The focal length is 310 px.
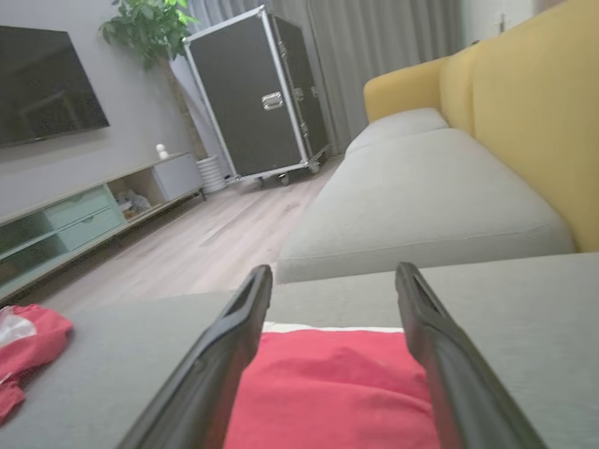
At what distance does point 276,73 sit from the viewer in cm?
245.9

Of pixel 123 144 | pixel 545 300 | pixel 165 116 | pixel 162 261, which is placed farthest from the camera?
pixel 165 116

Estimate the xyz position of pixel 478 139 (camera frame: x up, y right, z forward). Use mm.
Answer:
(363, 756, 1258)

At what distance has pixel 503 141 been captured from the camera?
870 mm

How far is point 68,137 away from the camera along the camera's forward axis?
2.451 metres

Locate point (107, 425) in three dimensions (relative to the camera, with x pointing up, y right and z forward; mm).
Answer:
(-186, -178, 279)

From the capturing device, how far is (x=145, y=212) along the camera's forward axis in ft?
8.643

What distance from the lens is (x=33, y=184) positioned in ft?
7.167

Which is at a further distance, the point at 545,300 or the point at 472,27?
the point at 472,27

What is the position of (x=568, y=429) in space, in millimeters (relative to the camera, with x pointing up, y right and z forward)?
(-126, 166, 159)

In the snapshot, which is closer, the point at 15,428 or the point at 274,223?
the point at 15,428

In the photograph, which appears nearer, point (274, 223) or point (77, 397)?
point (77, 397)

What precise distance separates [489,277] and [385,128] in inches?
67.12

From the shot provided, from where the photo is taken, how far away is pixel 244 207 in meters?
2.534

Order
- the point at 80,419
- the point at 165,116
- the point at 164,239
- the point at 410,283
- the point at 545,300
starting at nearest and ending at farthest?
the point at 410,283 → the point at 545,300 → the point at 80,419 → the point at 164,239 → the point at 165,116

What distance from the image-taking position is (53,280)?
2152 mm

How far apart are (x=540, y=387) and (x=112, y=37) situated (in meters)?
3.698

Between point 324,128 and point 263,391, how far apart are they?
338.5 centimetres

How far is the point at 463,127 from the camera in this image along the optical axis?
1.465 meters

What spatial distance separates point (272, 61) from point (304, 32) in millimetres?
1201

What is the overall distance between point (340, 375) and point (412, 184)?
1.995ft

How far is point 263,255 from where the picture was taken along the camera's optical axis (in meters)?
1.539

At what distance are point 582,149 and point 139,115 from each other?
3394 millimetres
